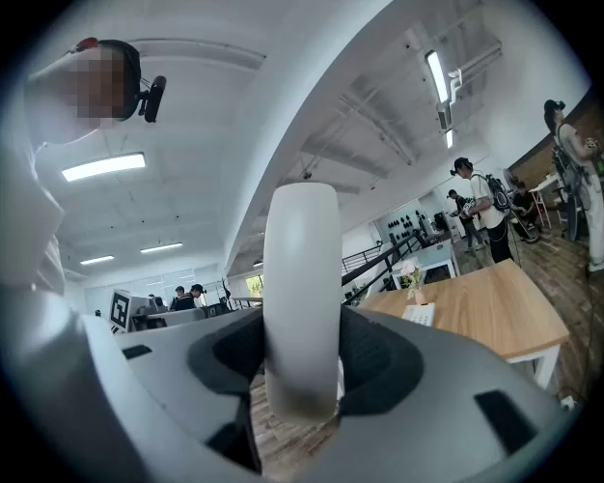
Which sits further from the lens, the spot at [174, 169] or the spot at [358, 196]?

spot at [358, 196]

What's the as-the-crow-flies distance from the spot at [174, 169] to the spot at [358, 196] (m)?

7.07

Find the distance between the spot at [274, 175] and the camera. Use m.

1.32

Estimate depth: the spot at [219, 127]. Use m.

1.77

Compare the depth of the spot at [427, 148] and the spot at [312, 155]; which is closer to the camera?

spot at [312, 155]

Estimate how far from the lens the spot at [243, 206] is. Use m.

1.85

